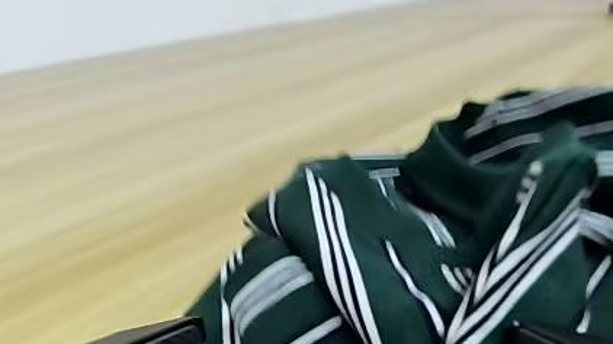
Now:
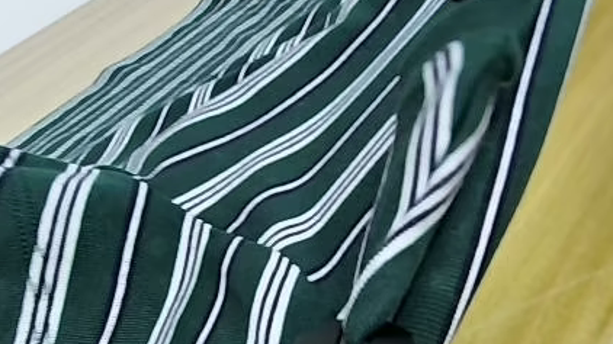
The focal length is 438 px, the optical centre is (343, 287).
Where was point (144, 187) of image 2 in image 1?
moved
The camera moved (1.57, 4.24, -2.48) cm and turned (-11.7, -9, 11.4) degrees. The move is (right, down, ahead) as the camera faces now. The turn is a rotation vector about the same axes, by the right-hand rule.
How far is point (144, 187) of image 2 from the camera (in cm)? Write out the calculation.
Same point in image 1: it moved, so can't triangulate
Depth by eye ≈ 13.2 cm
